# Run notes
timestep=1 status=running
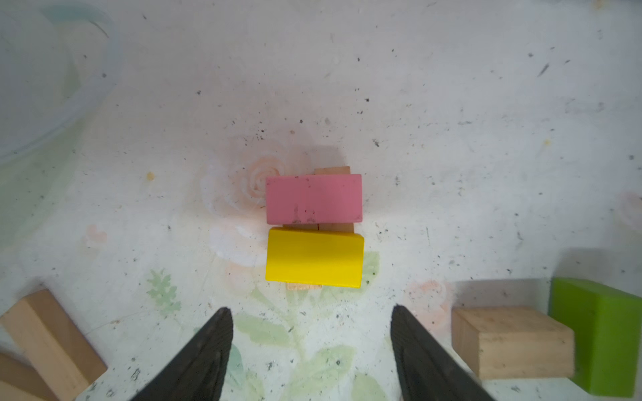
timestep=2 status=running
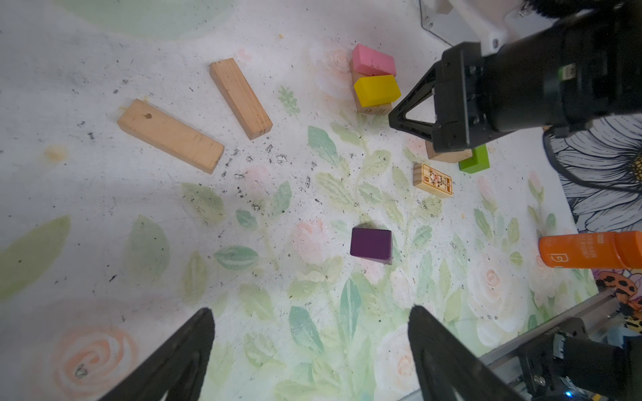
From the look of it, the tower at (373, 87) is 282 mm from the camera.
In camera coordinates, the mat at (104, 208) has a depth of 170 mm.
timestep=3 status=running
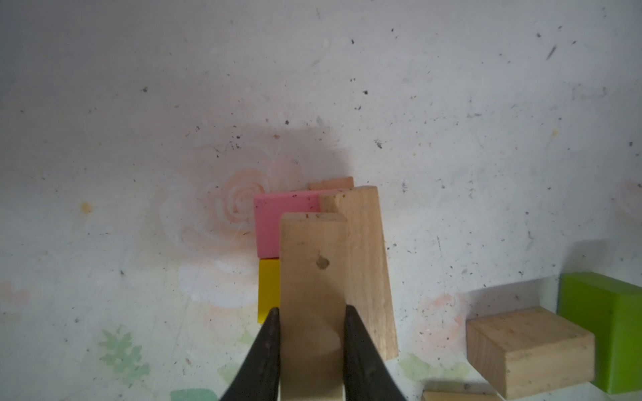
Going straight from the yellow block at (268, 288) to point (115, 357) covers 107 mm.
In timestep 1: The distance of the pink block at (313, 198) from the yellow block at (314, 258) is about 35 mm.
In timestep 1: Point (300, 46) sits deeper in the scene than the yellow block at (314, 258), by 27 mm.
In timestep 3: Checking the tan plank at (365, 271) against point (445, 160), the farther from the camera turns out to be point (445, 160).
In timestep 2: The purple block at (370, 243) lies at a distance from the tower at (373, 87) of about 179 mm.
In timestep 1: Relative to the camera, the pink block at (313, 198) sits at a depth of 140 mm.
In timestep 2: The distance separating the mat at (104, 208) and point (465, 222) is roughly 425 mm.
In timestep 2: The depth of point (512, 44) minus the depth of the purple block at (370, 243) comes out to -89 mm.
